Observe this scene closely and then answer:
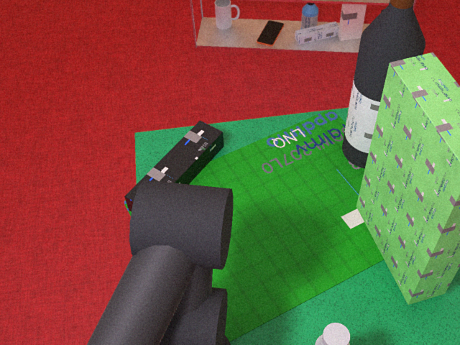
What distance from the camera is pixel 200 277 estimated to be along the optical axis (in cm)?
59.8

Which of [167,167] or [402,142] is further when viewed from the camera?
[167,167]

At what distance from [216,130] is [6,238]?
3.916ft

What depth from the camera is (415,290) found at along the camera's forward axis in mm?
772

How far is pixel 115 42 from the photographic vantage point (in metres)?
2.490

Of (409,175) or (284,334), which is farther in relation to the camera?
(284,334)

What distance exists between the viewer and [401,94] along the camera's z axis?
669mm

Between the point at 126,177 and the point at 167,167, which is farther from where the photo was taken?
the point at 126,177

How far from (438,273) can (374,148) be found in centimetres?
18.3

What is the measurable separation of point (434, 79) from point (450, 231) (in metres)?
0.175

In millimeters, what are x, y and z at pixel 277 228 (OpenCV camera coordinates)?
(74, 87, 892)

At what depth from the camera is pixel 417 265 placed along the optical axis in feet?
2.433

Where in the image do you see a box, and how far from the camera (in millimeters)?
(415,177), 686 millimeters

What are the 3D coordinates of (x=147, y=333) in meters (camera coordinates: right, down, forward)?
(-0.080, 0.157, 0.561)

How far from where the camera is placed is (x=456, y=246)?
700 millimetres

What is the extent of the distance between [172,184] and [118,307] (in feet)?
0.438

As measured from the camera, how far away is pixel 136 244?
0.577 metres

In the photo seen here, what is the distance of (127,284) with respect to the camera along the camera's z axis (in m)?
0.571
